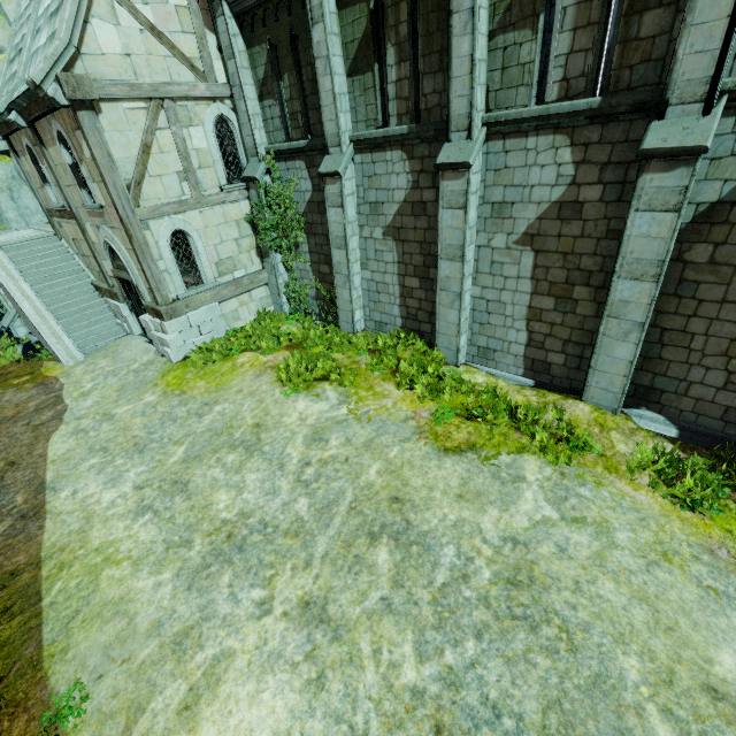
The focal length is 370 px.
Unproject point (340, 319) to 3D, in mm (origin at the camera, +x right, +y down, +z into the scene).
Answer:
(-894, -1618, 12180)

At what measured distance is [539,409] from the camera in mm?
7691

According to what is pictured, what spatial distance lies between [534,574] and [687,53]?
770 centimetres

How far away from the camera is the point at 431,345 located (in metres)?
10.4

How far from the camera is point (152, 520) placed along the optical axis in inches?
275

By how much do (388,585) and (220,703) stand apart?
236 cm

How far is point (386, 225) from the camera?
401 inches

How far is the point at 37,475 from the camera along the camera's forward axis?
27.6ft

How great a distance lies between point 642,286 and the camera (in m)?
6.59

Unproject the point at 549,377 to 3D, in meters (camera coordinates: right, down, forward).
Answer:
(4.38, 0.24, 8.89)

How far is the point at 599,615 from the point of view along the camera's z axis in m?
4.56

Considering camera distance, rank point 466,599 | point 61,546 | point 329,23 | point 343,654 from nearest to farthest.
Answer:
point 343,654
point 466,599
point 61,546
point 329,23

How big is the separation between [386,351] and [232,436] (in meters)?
4.55

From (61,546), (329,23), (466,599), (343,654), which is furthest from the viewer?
(329,23)

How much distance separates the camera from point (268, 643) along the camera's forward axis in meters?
4.82

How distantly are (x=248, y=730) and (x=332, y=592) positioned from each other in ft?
5.33

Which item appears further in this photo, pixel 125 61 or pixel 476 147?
pixel 125 61

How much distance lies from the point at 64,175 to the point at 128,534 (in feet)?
38.1

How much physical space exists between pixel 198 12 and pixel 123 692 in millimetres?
15139

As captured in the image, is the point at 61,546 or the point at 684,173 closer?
the point at 684,173

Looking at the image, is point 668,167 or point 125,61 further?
point 125,61

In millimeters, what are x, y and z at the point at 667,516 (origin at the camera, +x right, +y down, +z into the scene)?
(4779, 2376, 5871)

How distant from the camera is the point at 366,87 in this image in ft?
29.4
